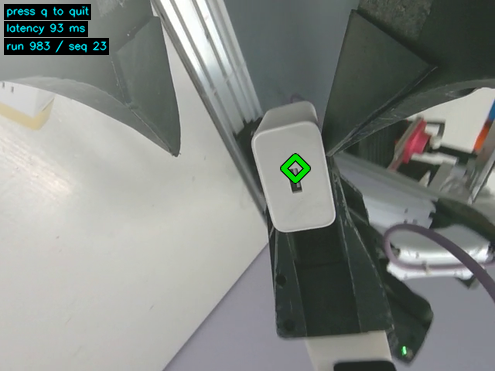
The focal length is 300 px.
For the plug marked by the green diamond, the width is 0.030 metres.
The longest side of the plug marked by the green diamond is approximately 0.062 metres.
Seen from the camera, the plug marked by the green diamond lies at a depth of 0.138 metres.
